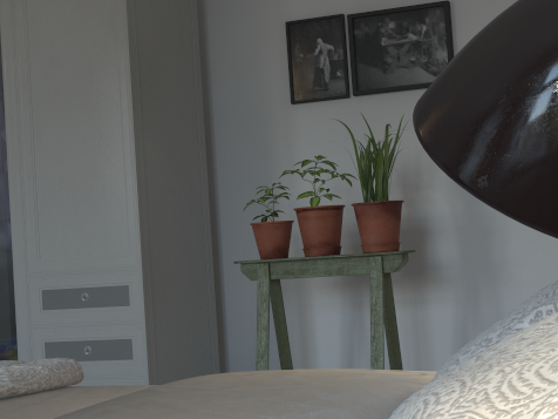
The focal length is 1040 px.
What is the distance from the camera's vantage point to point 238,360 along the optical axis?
4365 millimetres

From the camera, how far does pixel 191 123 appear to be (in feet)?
13.7

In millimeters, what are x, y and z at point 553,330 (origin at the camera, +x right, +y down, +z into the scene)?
(283, 124, 1064)

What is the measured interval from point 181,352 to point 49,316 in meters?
0.51

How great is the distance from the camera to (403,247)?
162 inches

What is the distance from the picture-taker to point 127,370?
3.71m

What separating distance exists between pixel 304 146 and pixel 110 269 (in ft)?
3.31

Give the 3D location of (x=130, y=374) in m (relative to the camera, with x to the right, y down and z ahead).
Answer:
(-0.52, 0.59, 3.70)

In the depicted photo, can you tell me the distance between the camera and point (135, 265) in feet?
12.1

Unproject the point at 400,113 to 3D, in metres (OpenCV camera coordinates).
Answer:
(0.48, -0.38, 4.13)

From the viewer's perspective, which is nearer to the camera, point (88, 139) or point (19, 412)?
point (19, 412)

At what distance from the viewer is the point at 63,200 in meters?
3.81

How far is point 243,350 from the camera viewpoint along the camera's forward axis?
14.3ft

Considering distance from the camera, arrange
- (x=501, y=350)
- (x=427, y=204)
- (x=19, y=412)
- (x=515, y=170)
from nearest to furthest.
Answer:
(x=515, y=170), (x=501, y=350), (x=19, y=412), (x=427, y=204)

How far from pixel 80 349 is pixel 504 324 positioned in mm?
2611

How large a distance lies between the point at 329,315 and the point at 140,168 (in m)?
1.03

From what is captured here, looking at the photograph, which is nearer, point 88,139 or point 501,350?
point 501,350

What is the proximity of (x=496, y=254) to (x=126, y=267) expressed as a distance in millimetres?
1412

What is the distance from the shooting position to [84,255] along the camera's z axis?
378 centimetres

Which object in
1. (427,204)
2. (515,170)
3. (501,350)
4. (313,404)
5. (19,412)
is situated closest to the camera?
(515,170)

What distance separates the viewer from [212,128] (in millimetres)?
4419

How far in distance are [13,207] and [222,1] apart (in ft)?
4.14

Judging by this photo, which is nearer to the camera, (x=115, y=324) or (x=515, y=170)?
(x=515, y=170)
